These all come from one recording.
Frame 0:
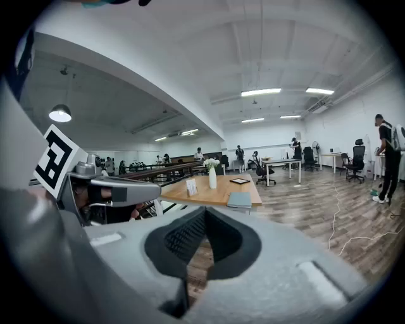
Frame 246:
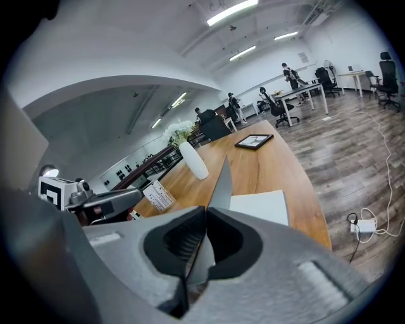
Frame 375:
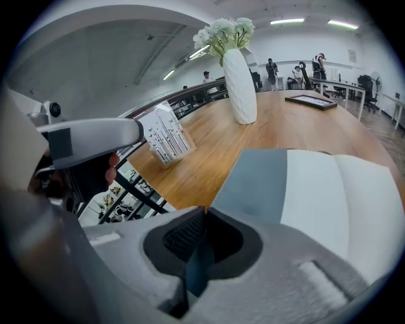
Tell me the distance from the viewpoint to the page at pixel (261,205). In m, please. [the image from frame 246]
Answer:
roughly 0.20 m
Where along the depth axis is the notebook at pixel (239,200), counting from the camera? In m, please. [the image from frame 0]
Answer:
roughly 0.59 m
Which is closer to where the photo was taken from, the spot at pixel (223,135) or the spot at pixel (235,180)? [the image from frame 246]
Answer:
the spot at pixel (235,180)
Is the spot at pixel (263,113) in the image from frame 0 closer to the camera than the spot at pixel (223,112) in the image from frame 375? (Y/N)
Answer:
N
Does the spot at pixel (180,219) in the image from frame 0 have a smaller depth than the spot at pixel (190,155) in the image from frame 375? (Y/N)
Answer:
Y
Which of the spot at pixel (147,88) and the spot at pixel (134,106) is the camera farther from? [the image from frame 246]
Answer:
the spot at pixel (134,106)
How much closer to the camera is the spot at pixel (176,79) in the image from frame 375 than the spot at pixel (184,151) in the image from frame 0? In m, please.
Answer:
2.07 m
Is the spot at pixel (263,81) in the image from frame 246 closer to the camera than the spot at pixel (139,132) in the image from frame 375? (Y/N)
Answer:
N
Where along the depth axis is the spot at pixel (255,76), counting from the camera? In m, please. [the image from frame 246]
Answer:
roughly 3.57 m
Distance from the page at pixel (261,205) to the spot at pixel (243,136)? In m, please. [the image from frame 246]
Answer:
roughly 0.63 m
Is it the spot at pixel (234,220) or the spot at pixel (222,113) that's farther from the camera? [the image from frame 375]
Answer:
the spot at pixel (222,113)
